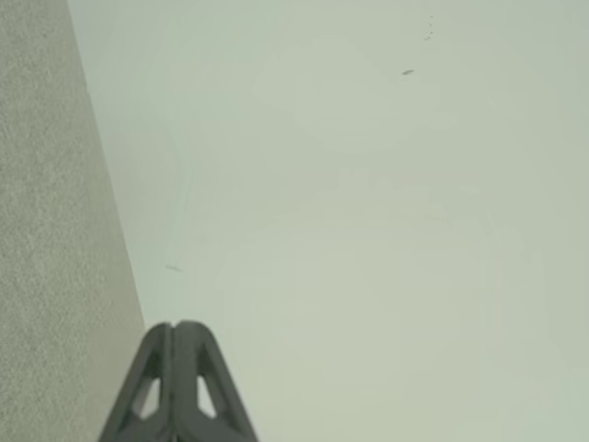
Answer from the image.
Depth estimate for pixel (151,34), please. I need it in cm.
=> 54.9 cm.
distance camera pixel (159,246)
I need it in cm.
=> 60.3 cm.
How far does the camera sit from pixel (123,132), in cm?
=> 57.2 cm.
Camera-to-pixel (176,52) range, in cm?
=> 55.4 cm.
How far off is pixel (165,224) from whoever took this picture, in cm?
=> 59.5 cm.
What is the true 3D distance from pixel (159,246) to pixel (123,132), in cm?
=> 11.9 cm.
depth of pixel (153,49)
I need it in cm.
=> 55.3 cm.
